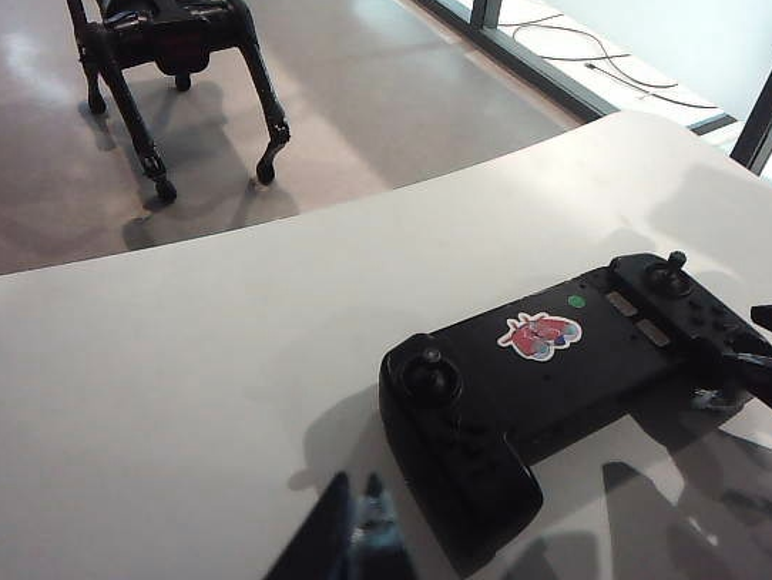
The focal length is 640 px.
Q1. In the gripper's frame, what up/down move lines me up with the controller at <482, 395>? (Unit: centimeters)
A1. 15 centimetres down

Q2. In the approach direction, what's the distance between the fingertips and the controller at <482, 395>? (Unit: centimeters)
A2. approx. 19 centimetres

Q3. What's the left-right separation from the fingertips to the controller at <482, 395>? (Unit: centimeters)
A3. 4 centimetres right

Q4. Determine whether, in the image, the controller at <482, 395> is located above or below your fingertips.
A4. above

